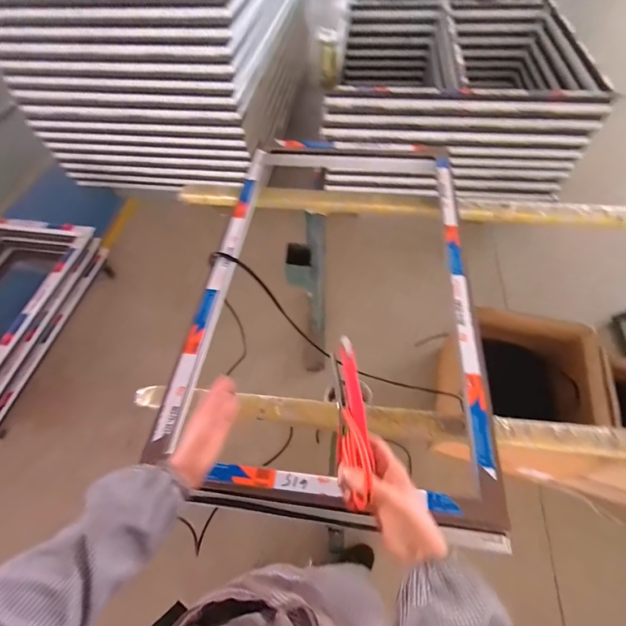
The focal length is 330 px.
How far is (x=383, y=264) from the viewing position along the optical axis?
1.765 m

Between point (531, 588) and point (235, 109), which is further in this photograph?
point (235, 109)

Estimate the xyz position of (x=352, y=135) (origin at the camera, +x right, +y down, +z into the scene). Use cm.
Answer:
(22.2, -99.1, 186.5)

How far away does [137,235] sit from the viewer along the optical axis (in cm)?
203.7

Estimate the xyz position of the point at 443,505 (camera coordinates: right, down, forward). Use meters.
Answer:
(0.192, 0.285, 0.485)

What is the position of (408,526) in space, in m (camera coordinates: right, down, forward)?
(0.099, 0.221, 0.340)

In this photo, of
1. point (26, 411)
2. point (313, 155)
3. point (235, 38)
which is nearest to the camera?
point (313, 155)

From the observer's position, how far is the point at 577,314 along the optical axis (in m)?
1.959

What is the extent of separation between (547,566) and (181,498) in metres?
1.622

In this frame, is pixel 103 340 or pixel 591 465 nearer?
pixel 591 465

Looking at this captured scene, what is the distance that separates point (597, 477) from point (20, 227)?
123.71 inches

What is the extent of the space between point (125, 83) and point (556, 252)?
237.7 centimetres

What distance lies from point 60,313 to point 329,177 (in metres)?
1.747

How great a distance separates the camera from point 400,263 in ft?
5.668

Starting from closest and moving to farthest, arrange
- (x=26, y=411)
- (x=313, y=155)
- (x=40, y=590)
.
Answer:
1. (x=40, y=590)
2. (x=313, y=155)
3. (x=26, y=411)

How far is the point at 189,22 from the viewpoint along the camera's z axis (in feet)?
4.806

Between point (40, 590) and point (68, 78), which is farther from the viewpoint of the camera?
point (68, 78)

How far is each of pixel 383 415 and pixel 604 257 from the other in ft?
6.350

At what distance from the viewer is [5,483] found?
1423mm

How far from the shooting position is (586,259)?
1874 mm

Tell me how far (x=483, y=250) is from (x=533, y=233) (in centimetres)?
27.4

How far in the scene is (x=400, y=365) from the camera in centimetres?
175.1

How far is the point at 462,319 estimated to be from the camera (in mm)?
652
